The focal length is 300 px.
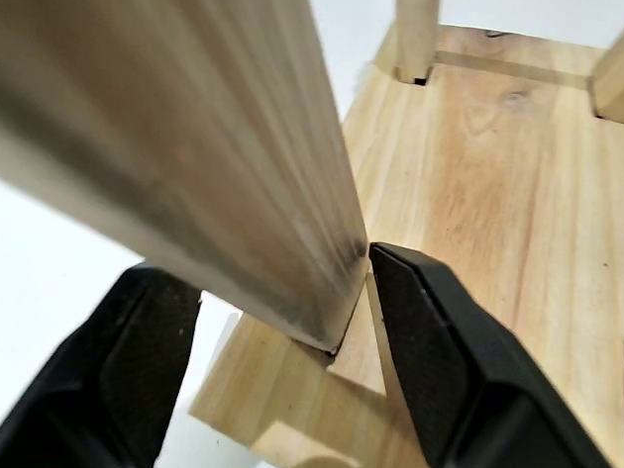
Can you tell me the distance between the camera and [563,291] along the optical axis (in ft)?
0.348

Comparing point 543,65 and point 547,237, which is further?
point 543,65

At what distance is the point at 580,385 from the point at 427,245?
0.206 ft

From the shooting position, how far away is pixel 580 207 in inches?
4.88

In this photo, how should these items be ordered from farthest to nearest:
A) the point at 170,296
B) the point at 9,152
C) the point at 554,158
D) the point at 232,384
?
the point at 554,158 > the point at 232,384 > the point at 170,296 > the point at 9,152

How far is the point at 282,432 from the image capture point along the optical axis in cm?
9.1

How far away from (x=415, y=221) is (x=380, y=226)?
0.014m

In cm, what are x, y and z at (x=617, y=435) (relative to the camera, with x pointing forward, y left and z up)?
(8.3, -8.9, -5.9)

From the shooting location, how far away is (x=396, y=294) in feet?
0.247

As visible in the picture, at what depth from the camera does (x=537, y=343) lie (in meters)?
0.097

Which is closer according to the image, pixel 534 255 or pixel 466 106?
pixel 534 255

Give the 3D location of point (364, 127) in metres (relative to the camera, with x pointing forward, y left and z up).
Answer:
(0.162, -0.028, 0.057)

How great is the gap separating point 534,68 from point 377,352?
0.189 meters

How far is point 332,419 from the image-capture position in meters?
0.092

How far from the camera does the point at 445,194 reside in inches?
5.20

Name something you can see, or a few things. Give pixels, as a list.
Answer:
- leg (243, 175)

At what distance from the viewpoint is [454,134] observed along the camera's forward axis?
0.153 meters

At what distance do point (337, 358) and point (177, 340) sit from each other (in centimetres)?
5.0
